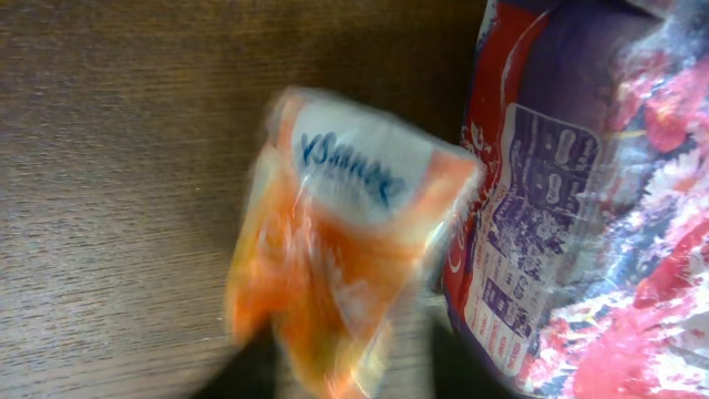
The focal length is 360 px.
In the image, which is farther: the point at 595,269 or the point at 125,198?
the point at 125,198

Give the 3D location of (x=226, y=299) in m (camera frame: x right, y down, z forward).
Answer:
(-0.051, 0.039, 0.142)

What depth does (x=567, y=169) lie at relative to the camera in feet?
0.241

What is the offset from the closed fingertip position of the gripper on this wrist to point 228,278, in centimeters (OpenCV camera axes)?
(-4.8, -0.4, 4.2)

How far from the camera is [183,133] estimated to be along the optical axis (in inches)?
4.32

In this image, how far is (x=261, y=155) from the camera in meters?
0.108

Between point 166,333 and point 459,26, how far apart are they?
0.156 meters

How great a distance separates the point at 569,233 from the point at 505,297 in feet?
0.086

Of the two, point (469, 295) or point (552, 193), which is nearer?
point (552, 193)

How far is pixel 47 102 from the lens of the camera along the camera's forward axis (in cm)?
10.0

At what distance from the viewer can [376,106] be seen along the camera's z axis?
11.5 centimetres

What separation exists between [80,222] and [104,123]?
3.7 cm

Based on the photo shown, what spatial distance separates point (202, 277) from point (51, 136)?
2.56 inches

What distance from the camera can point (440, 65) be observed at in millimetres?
112

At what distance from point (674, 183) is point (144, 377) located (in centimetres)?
19.3

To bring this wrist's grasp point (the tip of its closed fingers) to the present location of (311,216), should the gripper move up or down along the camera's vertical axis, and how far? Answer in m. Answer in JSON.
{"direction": "up", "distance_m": 0.030}

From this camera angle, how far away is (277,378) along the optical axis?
7.7cm

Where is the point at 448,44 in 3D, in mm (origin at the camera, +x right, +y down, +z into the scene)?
(28, -48, 110)

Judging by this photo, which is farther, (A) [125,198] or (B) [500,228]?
(A) [125,198]

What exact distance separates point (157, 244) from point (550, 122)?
4.95 inches

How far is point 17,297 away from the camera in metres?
0.127

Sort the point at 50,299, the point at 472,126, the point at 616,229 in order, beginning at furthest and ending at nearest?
the point at 50,299
the point at 472,126
the point at 616,229

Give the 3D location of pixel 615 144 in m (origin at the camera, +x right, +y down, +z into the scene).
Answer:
(0.048, -0.010, 0.066)

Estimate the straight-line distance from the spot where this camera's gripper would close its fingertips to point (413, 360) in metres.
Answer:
0.098

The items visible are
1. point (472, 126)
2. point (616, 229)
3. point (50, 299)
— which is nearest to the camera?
point (616, 229)

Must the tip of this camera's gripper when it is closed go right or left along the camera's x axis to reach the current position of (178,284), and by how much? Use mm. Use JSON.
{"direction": "left", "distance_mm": 66}

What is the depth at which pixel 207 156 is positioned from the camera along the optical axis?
11.4 cm
